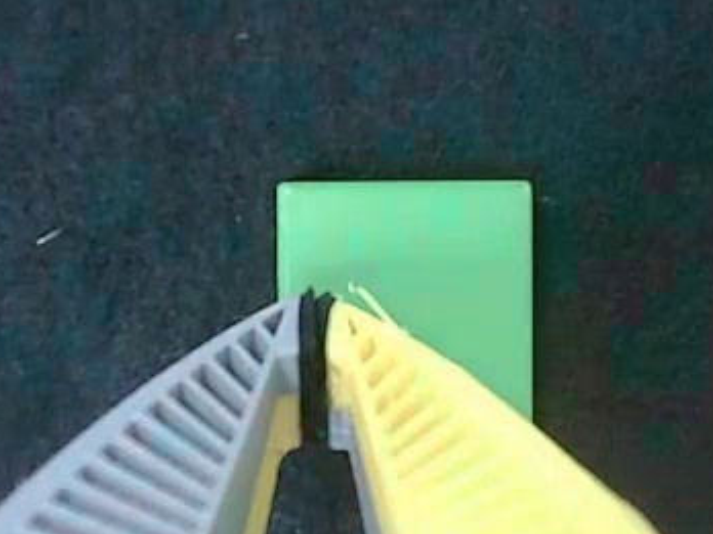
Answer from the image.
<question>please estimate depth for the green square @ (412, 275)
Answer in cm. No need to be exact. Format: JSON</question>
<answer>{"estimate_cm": 13}</answer>
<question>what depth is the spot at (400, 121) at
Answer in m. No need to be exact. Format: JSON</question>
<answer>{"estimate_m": 0.13}</answer>
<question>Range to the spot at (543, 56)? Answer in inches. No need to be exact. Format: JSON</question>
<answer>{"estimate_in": 5}</answer>
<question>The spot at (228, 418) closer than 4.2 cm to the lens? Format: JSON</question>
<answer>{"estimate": false}</answer>
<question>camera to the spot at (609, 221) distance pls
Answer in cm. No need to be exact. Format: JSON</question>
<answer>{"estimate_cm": 13}</answer>
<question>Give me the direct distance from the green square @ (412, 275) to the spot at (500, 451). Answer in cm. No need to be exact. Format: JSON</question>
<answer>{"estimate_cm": 4}</answer>
